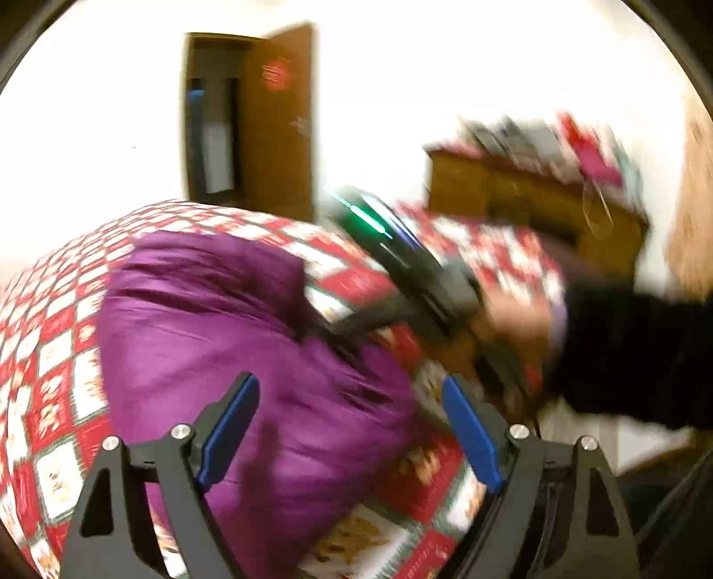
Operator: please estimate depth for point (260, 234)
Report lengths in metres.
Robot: 0.587 metres.
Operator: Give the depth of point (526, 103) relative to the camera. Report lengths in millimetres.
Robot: 1005 millimetres.
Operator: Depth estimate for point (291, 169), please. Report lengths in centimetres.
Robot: 218.4 centimetres.
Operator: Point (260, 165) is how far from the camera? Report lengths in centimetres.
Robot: 236.6 centimetres.
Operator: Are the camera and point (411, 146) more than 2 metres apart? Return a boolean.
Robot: False
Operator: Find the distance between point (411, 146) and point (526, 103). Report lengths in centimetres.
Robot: 83.2 centimetres.
